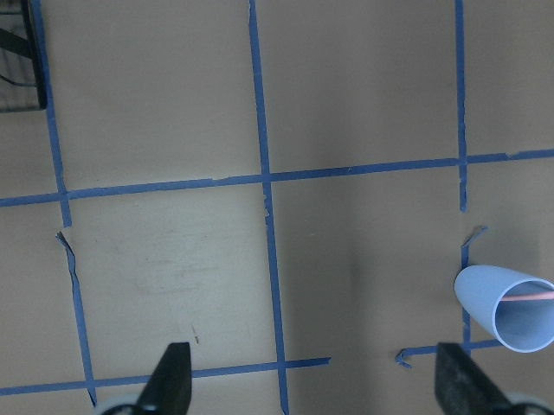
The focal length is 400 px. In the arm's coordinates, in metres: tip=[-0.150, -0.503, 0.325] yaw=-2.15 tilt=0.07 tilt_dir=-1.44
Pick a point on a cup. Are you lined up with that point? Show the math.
Cup: at (506, 309)
Spot straight below the gripper: (278, 237)
Error right in the image ≈ 0.268 m
Error up in the image ≈ -0.090 m
Image right, in the arm's axes = (cos(yaw), sin(yaw)) = (cos(-2.15), sin(-2.15)) = (-0.547, -0.837)
Image up, in the arm's axes = (-sin(yaw), cos(yaw)) = (0.837, -0.547)
Move = error right × image right + error up × image up = 0.268 × (-0.547, -0.837) + (-0.090) × (0.837, -0.547) = (-0.222, -0.175) m
New position = tip + move = (-0.150, -0.503) + (-0.222, -0.175) = (-0.372, -0.678) m
Length of the move = √((-0.222)² + (-0.175)²) = 0.283 m
Lined up (within 0.02 m)? 0.283 ≥ 0.02, so no
